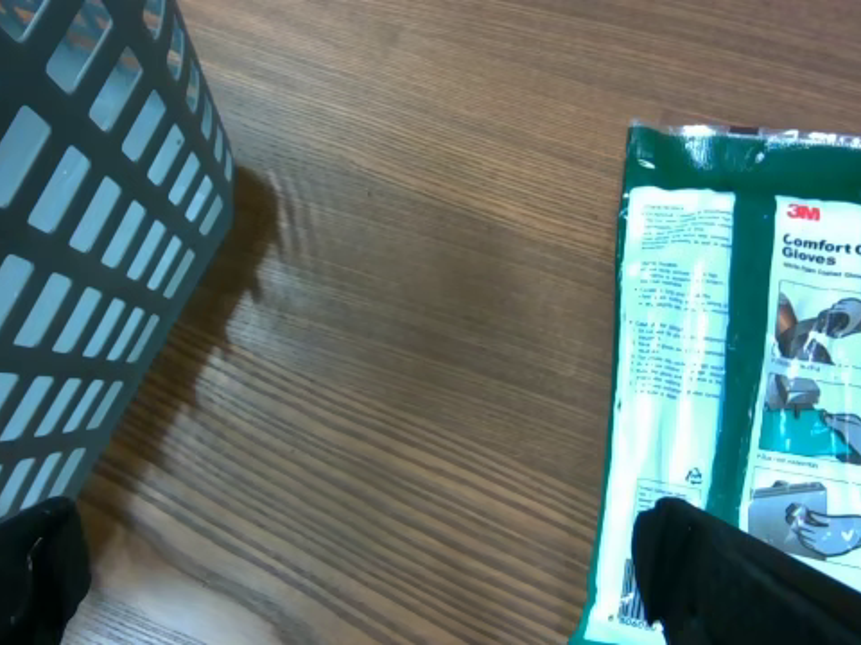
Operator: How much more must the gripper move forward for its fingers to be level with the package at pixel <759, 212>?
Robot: 0.227 m
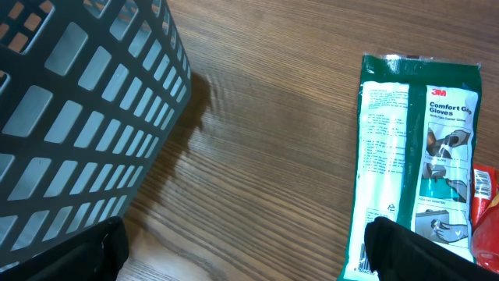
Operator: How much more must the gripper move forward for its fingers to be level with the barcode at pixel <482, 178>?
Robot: 0.166 m
